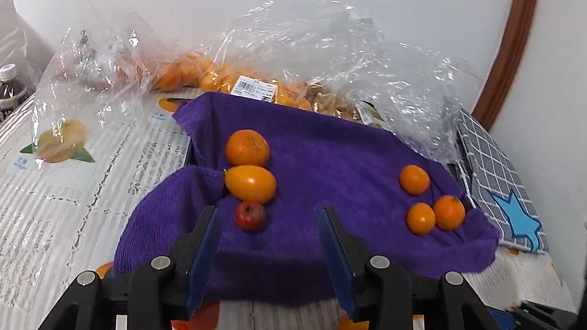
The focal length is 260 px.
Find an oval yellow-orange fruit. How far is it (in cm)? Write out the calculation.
Location: (250, 183)
Edges: (224, 180), (276, 186)
Apparent size = sqrt((276 - 224)**2 + (186 - 180)**2) = 52 px
Actual size ~ 4.2 cm
Depth = focal length * actual size / apparent size = 260 * 4.2 / 52 = 21.0 cm
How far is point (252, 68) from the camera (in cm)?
38.2
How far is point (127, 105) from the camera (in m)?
0.27
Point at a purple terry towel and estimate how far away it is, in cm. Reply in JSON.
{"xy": [316, 173], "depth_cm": 27.6}
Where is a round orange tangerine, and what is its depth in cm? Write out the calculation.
Location: (247, 147)
Edges: (225, 147), (269, 148)
Apparent size = sqrt((269 - 225)**2 + (148 - 147)**2) = 44 px
Actual size ~ 4.1 cm
Depth = focal length * actual size / apparent size = 260 * 4.1 / 44 = 24.2 cm
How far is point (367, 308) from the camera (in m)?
0.06
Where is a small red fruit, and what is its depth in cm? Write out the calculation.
Location: (250, 216)
Edges: (234, 216), (267, 216)
Apparent size = 267 - 234 = 33 px
Actual size ~ 2.4 cm
Depth = focal length * actual size / apparent size = 260 * 2.4 / 33 = 18.9 cm
